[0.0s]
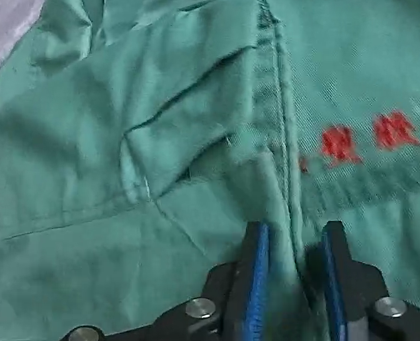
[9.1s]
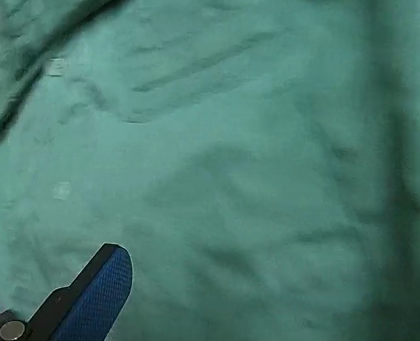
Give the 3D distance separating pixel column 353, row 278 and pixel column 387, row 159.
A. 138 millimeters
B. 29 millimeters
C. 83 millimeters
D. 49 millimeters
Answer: D
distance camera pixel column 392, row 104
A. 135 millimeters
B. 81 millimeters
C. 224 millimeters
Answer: A
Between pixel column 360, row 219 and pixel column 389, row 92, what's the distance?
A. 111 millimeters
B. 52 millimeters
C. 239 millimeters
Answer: B
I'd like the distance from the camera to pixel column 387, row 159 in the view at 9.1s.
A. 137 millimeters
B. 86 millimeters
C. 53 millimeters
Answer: A
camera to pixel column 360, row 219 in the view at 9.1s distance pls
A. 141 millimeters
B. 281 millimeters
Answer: A
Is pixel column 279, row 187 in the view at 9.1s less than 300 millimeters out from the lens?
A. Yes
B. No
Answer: A
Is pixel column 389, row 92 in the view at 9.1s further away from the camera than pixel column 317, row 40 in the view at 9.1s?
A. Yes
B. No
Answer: B
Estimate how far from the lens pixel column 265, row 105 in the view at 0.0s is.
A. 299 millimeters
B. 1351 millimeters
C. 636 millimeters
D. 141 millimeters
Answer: D
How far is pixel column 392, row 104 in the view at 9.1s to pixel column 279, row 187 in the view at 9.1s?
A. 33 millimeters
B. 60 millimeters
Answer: B
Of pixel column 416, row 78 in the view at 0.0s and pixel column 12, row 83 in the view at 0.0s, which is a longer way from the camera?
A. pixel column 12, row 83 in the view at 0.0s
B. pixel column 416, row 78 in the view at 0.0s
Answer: A
